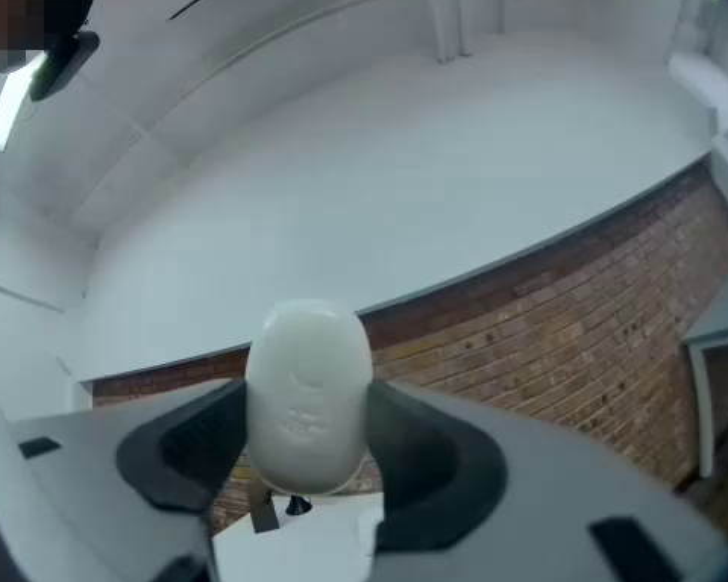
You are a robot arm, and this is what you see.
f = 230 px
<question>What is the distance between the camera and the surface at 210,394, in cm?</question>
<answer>6.3 centimetres</answer>
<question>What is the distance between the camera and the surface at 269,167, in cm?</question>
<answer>108.6 centimetres</answer>
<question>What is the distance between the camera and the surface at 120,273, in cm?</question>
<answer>114.8 centimetres</answer>
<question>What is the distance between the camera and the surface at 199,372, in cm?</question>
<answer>98.8 centimetres</answer>
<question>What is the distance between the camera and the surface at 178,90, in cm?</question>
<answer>84.4 centimetres</answer>
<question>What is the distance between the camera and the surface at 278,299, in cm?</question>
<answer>86.5 centimetres</answer>
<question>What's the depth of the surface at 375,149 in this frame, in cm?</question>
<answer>99.1 centimetres</answer>
